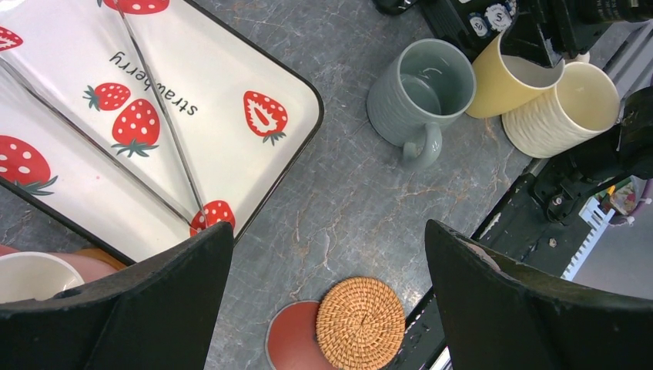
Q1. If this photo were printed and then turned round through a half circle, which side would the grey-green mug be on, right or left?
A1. left

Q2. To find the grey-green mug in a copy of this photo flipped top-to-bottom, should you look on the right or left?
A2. right

